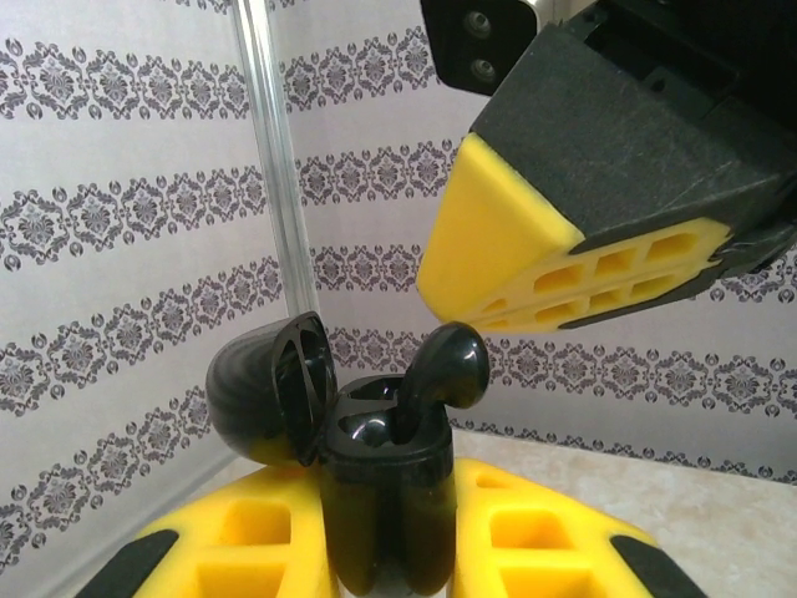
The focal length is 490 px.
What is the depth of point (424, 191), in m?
0.650
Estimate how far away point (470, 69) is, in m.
0.167
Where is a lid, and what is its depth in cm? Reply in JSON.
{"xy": [272, 385], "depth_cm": 6.6}
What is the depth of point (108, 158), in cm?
53.0
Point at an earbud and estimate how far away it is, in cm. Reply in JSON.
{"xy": [450, 368], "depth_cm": 8.0}
